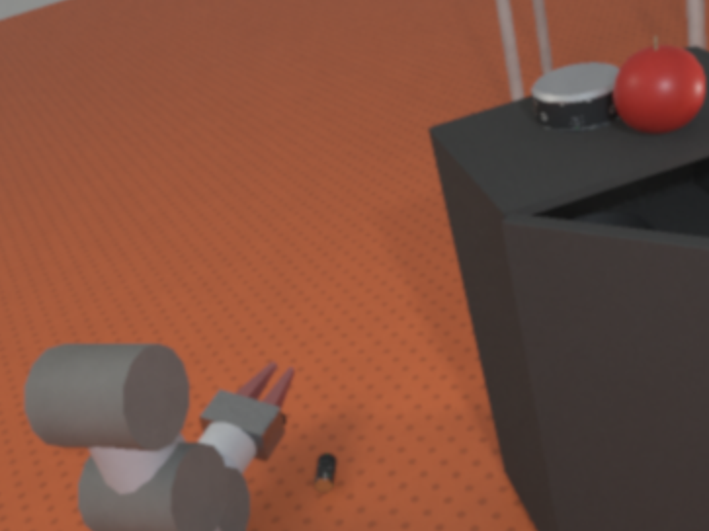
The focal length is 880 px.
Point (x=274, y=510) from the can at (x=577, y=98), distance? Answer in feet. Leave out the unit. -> 2.2
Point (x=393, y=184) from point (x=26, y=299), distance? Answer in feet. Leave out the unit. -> 2.6
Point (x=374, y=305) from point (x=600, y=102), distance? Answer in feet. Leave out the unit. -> 2.7
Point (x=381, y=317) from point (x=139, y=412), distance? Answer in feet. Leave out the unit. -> 2.2
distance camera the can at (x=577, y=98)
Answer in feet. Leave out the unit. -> 2.5
